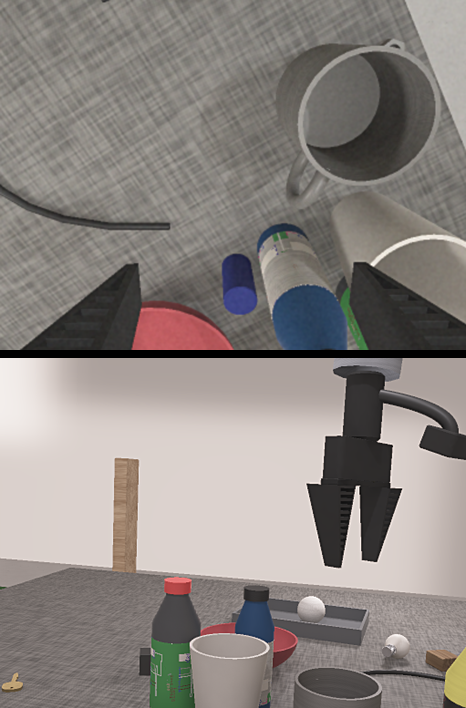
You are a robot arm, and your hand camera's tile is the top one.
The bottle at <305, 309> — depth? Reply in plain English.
From where the picture was taken, the bottle at <305, 309> is about 9.5 in away.

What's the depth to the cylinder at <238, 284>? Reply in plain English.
From where the picture was taken, the cylinder at <238, 284> is about 12.0 in away.

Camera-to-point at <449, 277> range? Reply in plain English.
Relative to the camera, the point at <449, 277> sits at a depth of 11.2 in.

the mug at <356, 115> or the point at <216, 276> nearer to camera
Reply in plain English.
Between the point at <216, 276> and the mug at <356, 115>, the nearer to the camera turns out to be the mug at <356, 115>.

